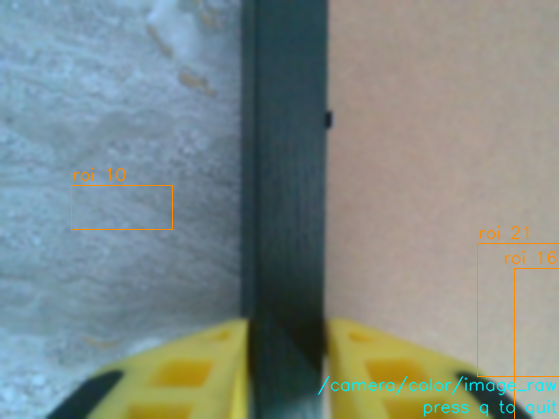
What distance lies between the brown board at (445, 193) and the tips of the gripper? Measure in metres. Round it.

Around 0.08 metres.

